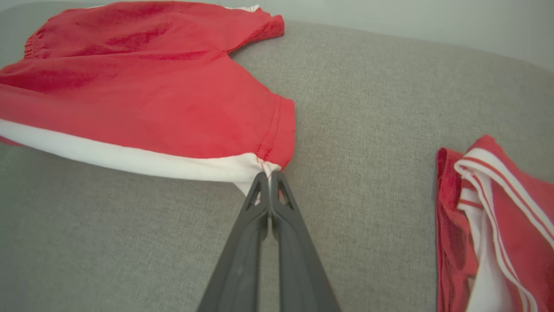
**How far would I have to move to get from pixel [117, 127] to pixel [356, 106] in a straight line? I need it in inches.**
9.4 in

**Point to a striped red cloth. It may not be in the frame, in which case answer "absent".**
[497, 225]

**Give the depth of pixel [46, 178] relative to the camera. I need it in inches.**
7.9 in

